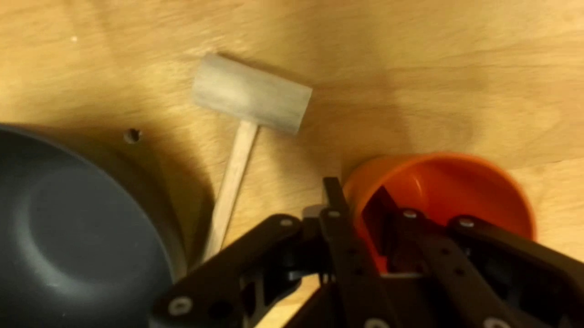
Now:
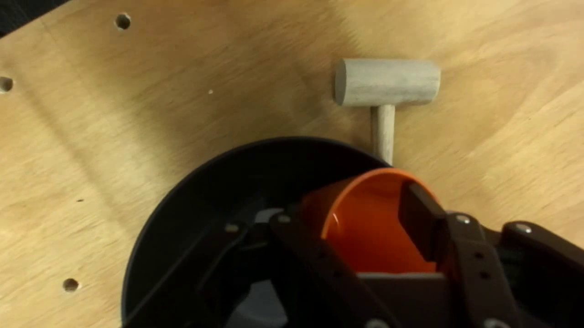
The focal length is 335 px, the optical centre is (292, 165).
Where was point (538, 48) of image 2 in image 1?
[464, 116]
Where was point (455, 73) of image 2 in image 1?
[352, 110]
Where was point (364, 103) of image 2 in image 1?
[219, 110]
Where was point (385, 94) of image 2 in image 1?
[237, 110]
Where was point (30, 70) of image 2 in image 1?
out of view
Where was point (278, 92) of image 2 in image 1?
[146, 63]
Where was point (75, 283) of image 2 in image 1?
out of view
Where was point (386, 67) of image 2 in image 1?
[246, 82]
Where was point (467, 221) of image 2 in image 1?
on the gripper
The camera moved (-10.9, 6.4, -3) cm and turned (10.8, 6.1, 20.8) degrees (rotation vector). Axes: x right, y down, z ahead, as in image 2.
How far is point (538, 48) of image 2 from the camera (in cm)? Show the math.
Same point in image 1: (464, 116)
Lens distortion: small
Without the rotation = (464, 116) rotated by (-10.8, -6.1, -20.8) degrees = (403, 131)
Disparity in x = 403 - 538 = -135 px
Pixels from centre = 403 - 292 = 111 px
Depth = (focal length × move right - pixels from centre × move ahead) / disparity = (335 × (-10.9) - 111 × (-3)) / (-135) = (-3651.5 - (-333)) / (-135) = -3318.5 / (-135) = 24.6 cm
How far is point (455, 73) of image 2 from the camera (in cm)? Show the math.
Same point in image 1: (352, 110)
Lens distortion: small
Without the rotation = (352, 110) rotated by (-10.8, -6.1, -20.8) degrees = (304, 162)
Disparity in x = 304 - 455 = -151 px
Pixels from centre = 304 - 292 = 12 px
Depth = (focal length × move right - pixels from centre × move ahead) / disparity = (335 × (-10.9) - 12 × (-3)) / (-151) = (-3651.5 - (-36)) / (-151) = -3615.5 / (-151) = 23.9 cm
